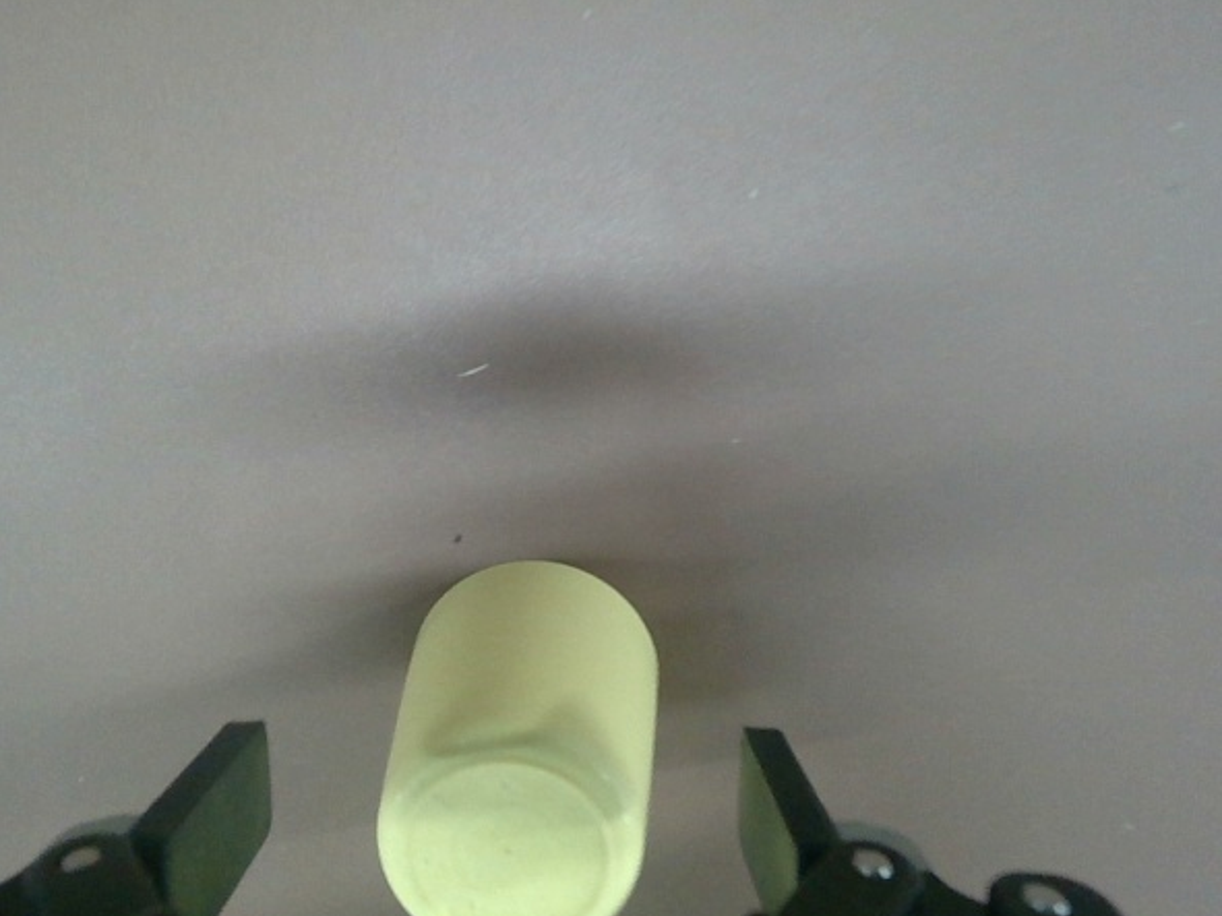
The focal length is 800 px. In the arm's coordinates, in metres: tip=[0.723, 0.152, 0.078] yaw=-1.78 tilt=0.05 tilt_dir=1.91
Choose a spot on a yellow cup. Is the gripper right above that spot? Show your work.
Yellow cup: at (522, 782)
Going straight down, the gripper lands at: (512, 745)
Gap right in the picture ~ 0.002 m
Gap up in the picture ~ -0.004 m
Picture right, in the arm's axes = (cos(yaw), sin(yaw)) = (cos(-1.78), sin(-1.78)) = (-0.208, -0.978)
Picture up, in the arm's axes = (-sin(yaw), cos(yaw)) = (0.978, -0.208)
Move = gap right * picture right + gap up * picture up = 0.002 * (-0.208, -0.978) + (-0.004) * (0.978, -0.208) = (-0.004, -0.001) m
New position = tip + move = (0.723, 0.152) + (-0.004, -0.001) = (0.719, 0.151) m
Length of the move = sqrt((-0.004)**2 + (-0.001)**2) = 0.004 m
Lined up (within 0.02 m)? 0.004 < 0.02, so yes
